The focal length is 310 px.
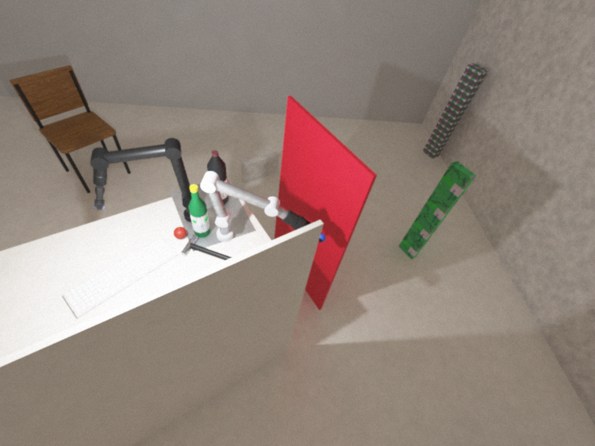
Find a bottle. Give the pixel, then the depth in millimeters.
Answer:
(198, 213), 1355 millimeters

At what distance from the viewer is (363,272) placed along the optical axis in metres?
2.534

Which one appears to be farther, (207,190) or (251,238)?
(251,238)

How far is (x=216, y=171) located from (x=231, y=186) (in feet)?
0.827

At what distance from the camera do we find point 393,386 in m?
1.996

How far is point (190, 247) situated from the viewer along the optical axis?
1424 mm

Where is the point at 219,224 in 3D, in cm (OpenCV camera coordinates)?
(-35.5, 0.8, 139.7)

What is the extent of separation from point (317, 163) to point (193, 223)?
0.682m

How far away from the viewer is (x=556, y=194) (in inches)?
89.73

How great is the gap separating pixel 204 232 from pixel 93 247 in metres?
0.487

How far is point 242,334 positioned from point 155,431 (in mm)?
913

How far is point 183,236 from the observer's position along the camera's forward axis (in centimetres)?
144.7

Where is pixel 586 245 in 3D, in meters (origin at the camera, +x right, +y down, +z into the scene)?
(1.945, 0.151, 2.063)

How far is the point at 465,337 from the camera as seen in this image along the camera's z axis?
2272mm

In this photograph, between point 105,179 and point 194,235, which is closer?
point 105,179

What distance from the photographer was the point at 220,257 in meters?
1.406

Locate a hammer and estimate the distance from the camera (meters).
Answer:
(201,249), 1.417 meters

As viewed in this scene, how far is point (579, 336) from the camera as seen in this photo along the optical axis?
209.3cm

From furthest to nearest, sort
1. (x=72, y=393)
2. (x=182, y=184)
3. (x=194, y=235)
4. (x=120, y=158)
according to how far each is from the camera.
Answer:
(x=194, y=235), (x=182, y=184), (x=120, y=158), (x=72, y=393)
